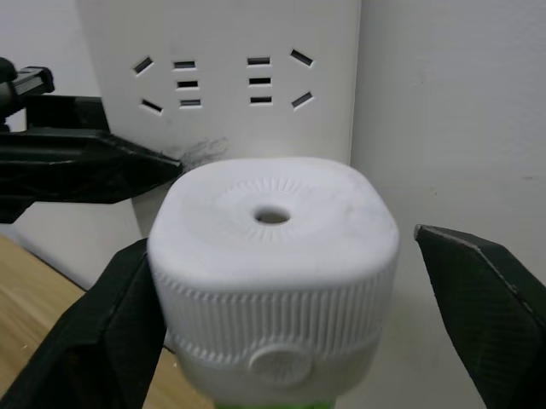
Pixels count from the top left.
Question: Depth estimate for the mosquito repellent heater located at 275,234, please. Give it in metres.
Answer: I'd estimate 0.073 metres.

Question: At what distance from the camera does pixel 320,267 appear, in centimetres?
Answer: Its depth is about 6.4 centimetres.

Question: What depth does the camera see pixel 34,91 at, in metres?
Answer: Pixel 34,91 sits about 0.152 metres away.

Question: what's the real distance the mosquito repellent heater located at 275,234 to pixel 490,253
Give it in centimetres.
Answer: They're about 4.7 centimetres apart.

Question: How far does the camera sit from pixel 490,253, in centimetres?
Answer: Roughly 7.2 centimetres from the viewpoint.

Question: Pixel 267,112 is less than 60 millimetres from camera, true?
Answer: no

